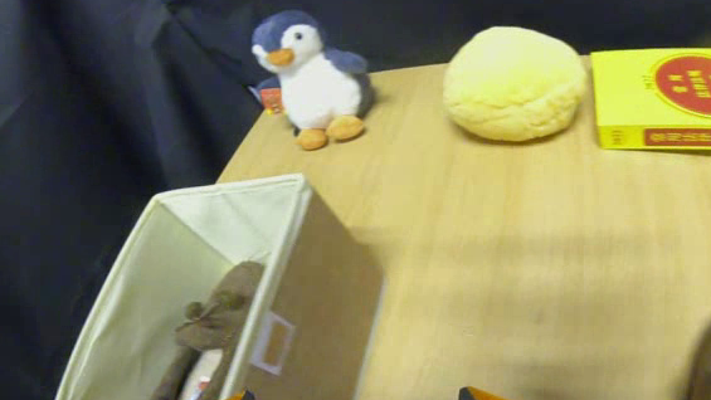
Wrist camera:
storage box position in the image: (305, 316)
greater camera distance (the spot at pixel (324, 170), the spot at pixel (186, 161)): The spot at pixel (186, 161).
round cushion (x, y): (515, 83)
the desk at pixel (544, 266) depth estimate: 345 millimeters.
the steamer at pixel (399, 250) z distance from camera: Steamer not found.
